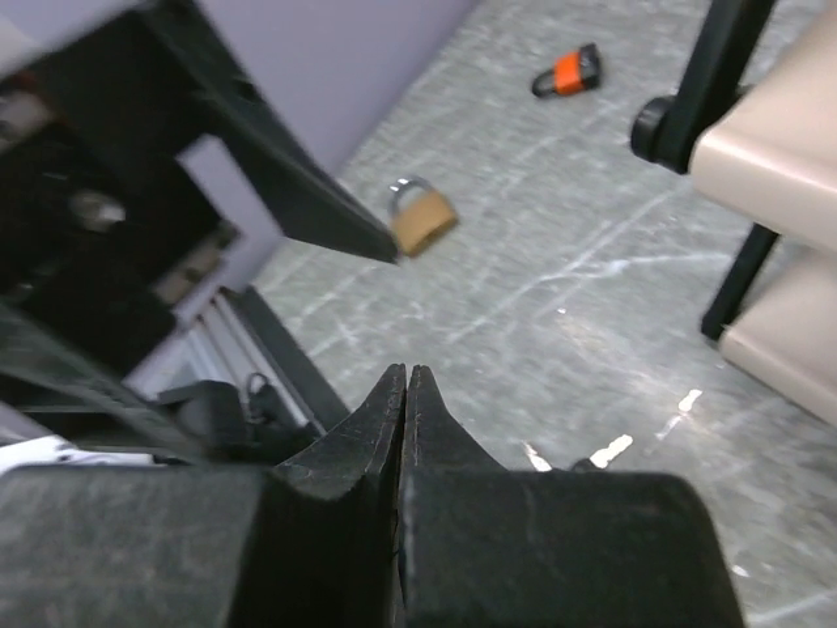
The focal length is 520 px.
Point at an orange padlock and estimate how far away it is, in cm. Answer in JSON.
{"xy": [569, 72], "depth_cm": 52.0}
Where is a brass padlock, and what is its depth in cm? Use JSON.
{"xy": [421, 216], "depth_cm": 55.1}
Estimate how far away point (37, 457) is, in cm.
37.2
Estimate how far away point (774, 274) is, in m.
0.364
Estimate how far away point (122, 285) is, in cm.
18.9
